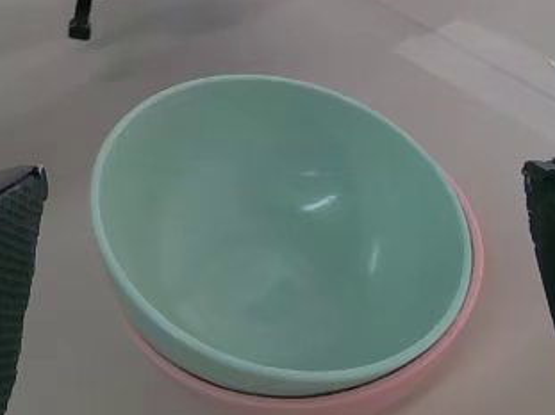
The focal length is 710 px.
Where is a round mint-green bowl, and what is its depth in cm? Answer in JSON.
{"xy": [275, 218], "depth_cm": 29.0}
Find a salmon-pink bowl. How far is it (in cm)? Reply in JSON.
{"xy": [443, 342], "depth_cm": 22.2}
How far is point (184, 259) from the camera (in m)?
0.28
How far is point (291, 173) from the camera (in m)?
0.29
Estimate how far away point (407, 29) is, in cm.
44.8
